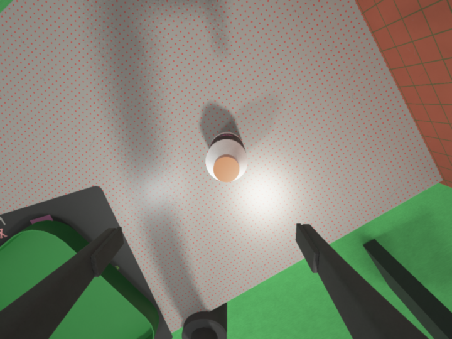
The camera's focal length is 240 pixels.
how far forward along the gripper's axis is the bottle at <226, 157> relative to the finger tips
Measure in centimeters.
14.9cm
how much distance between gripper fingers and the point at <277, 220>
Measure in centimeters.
31.8cm
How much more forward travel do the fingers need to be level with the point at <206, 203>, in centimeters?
27.4cm
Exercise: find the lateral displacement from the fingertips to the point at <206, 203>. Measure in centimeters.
2.5cm to the left
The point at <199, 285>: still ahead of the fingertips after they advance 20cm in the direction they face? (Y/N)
Y
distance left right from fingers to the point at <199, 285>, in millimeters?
42mm to the left
